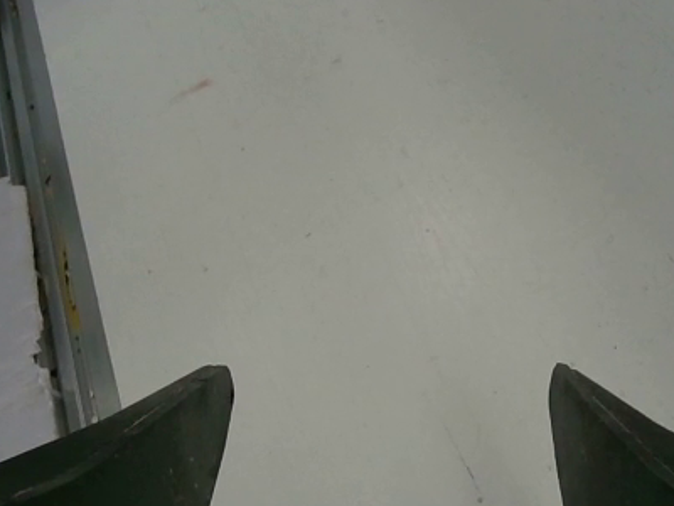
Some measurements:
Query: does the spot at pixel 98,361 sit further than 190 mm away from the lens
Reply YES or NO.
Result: YES
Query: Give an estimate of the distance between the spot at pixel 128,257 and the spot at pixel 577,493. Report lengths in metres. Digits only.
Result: 0.365
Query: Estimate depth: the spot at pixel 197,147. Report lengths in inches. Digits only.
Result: 18.5
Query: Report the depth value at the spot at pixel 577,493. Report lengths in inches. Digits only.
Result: 4.6
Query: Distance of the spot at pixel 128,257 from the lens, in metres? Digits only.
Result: 0.435
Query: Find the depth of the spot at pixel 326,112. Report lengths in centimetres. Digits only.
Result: 45.2
